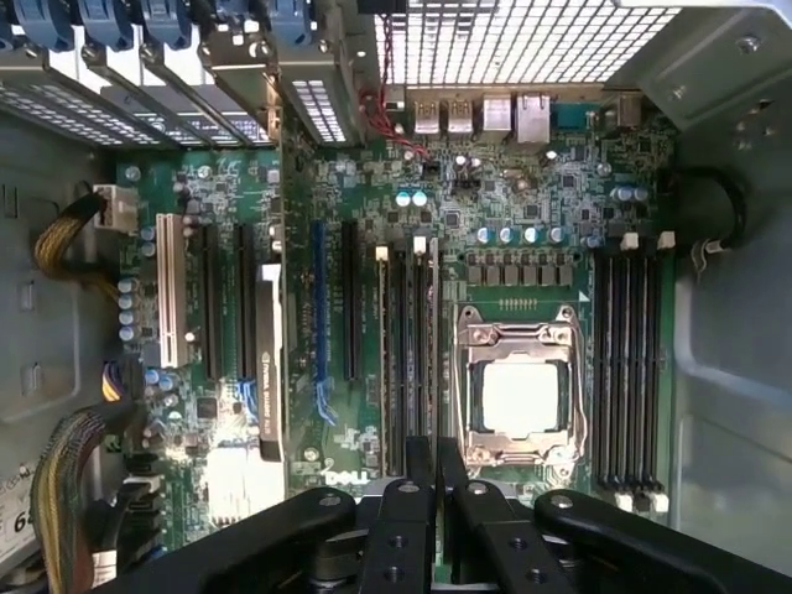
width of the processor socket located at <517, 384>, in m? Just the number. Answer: 0.073
